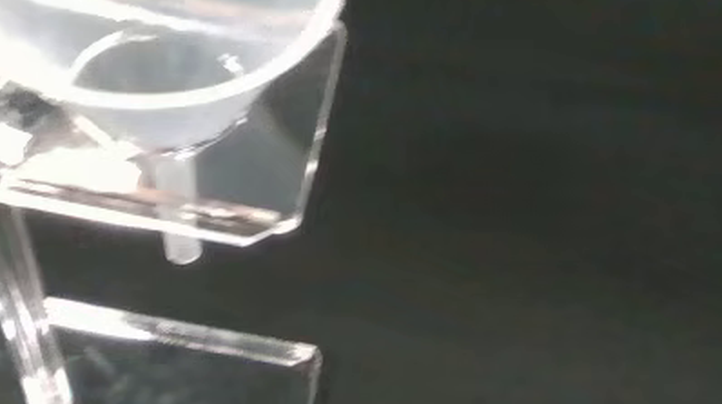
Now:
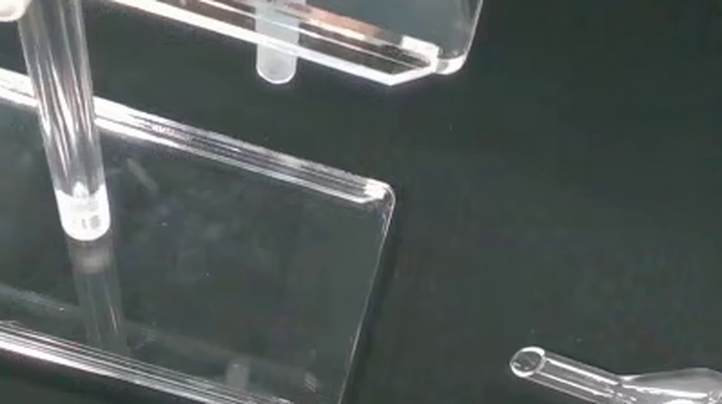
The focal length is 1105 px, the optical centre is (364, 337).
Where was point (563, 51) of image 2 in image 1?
[459, 222]
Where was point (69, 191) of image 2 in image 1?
[32, 375]
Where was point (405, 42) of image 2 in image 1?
[255, 212]
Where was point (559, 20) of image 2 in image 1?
[454, 197]
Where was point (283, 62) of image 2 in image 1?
[189, 244]
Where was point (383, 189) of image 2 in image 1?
[311, 351]
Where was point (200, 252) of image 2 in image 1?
out of view
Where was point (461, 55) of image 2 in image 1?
[302, 218]
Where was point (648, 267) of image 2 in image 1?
[550, 395]
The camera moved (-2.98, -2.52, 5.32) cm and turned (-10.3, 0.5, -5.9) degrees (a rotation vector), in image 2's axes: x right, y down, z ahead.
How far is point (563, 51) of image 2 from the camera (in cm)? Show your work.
In image 1: (459, 222)
Lens distortion: small
Corrected for the turn = (459, 222) rotated by (10.3, -0.5, 5.9) degrees = (475, 26)
Disparity in x = 475 − 563 = -88 px
Pixels from centre = 475 − 364 = 111 px
Depth = (focal length × move right − pixels from centre × move ahead) ÷ disparity = (1105 × (-2.98) − 111 × 5.32) ÷ (-88) = (-3292.9 − 590.52) ÷ (-88) = -3883.42 ÷ (-88) = 44.1 cm
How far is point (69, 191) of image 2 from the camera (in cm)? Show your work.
In image 1: (32, 375)
Lens distortion: small
Corrected for the turn = (32, 375) rotated by (10.3, -0.5, 5.9) degrees = (25, 140)
Disparity in y = 140 − 191 = -51 px
Pixels from centre = 140 − 337 = -197 px
Depth = (focal length × move down − pixels from centre × move ahead) ÷ disparity = (1105 × (-2.52) − (-197) × 5.32) ÷ (-51) = (-2784.6 − (-1048.04)) ÷ (-51) = -1736.56 ÷ (-51) = 34.1 cm
